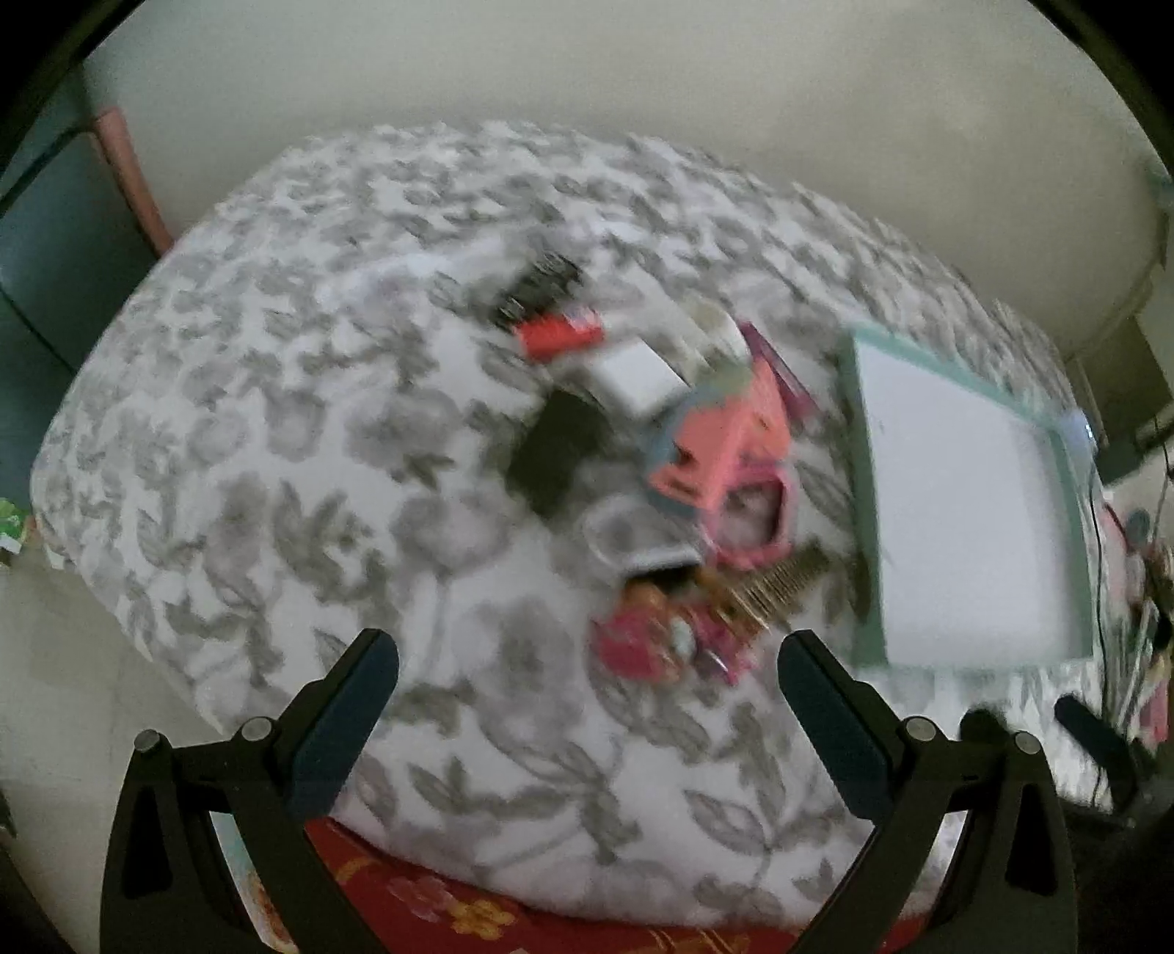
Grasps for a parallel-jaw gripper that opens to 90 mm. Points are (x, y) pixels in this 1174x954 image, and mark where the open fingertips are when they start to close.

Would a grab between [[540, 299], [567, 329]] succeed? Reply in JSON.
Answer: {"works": false, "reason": "too_narrow"}

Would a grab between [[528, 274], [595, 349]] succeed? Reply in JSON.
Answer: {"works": true}

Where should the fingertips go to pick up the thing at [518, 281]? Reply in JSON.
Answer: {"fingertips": [[483, 321], [588, 272]]}

